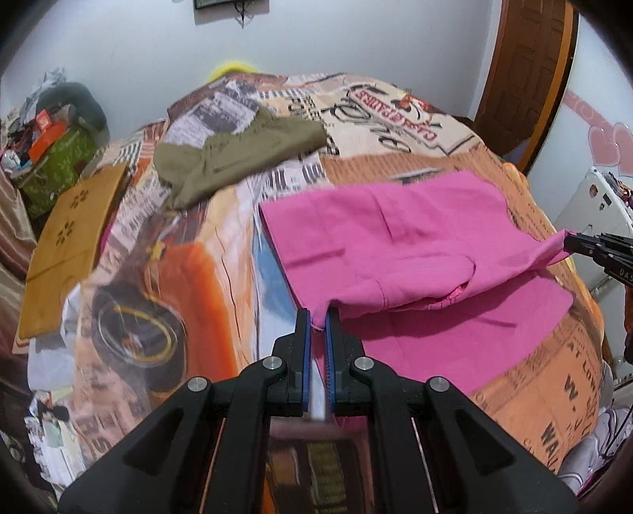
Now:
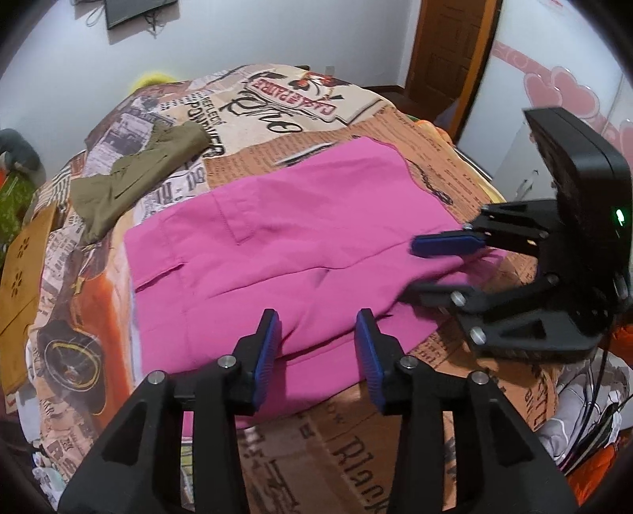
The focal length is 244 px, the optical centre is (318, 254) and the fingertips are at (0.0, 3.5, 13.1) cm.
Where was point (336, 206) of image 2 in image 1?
[461, 227]
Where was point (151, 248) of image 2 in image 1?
[302, 226]
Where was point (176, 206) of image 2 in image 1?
[319, 192]
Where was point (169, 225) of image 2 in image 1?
[321, 208]
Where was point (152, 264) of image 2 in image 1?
[306, 243]
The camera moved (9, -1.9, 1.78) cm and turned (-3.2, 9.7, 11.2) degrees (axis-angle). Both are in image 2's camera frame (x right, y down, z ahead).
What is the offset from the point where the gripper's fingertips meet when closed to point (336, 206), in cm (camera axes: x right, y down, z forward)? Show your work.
Same point in image 1: (461, 227)
Lens distortion: too large to triangulate
Depth ~ 23.7 cm
Right of the camera ~ 1.9 cm
Down from the camera ~ -4.8 cm
Offset = (right, down, depth) - fingertips = (1.9, -4.8, 23.7) - (0.0, 3.5, 13.1) = (1.9, -8.3, 10.6) cm
Is that point where the fingertips would close? no
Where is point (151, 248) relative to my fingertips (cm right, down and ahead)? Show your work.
Same point in image 1: (302, 226)
Lens distortion: too large to triangulate
Depth ~ 17.0 cm
Right of the camera ~ -14.0 cm
Down from the camera ~ -0.5 cm
Offset = (right, down, depth) - fingertips = (-14.0, -0.5, 17.0) - (0.0, 3.5, 13.1) = (-14.0, -4.0, 3.9) cm
Is that point where the fingertips would close? no
